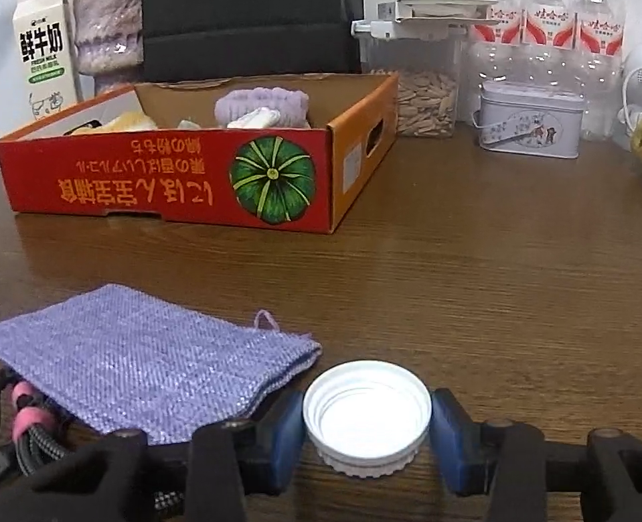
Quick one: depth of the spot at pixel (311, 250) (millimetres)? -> 306 millimetres.
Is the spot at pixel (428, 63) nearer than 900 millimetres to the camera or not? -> Yep.
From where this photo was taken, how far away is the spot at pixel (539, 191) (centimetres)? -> 37.7 centimetres.
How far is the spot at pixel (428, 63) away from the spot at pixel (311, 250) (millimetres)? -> 286 millimetres.
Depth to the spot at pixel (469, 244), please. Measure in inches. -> 11.9 inches.
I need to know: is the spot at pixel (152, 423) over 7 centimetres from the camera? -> Yep.
